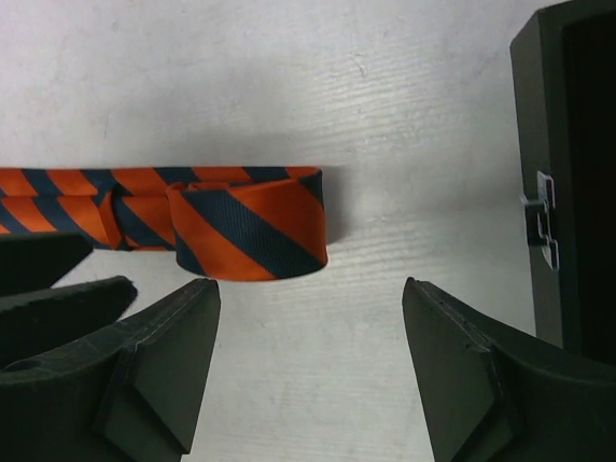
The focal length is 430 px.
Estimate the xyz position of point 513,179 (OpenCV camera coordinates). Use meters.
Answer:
(0.098, -0.025, 0.201)

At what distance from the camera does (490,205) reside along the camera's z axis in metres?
0.208

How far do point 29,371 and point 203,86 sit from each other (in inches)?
7.95

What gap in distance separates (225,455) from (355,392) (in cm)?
12.4

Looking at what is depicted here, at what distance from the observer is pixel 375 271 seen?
23.7 centimetres

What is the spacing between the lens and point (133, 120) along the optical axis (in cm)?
26.2

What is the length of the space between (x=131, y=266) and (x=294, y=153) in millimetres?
146

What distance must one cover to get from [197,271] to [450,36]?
0.541 feet

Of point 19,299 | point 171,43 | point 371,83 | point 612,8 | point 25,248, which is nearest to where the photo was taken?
point 612,8

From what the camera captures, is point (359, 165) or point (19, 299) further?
point (359, 165)

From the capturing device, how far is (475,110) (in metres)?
0.199

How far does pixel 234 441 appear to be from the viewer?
0.307m

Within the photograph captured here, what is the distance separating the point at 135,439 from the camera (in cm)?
8.4

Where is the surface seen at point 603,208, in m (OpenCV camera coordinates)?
(0.095, -0.007, 0.134)

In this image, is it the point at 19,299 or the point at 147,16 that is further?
the point at 147,16

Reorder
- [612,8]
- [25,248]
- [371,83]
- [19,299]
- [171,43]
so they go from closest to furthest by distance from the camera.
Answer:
[612,8] → [19,299] → [25,248] → [371,83] → [171,43]

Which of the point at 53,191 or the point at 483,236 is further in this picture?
the point at 53,191

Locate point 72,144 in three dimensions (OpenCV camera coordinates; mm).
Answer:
(-158, -58, 283)

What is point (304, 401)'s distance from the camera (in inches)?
10.92

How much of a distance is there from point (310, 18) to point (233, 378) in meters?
0.229

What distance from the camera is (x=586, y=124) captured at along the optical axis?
0.411 feet

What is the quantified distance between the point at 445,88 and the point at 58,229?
0.262 meters

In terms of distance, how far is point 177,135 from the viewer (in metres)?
0.255
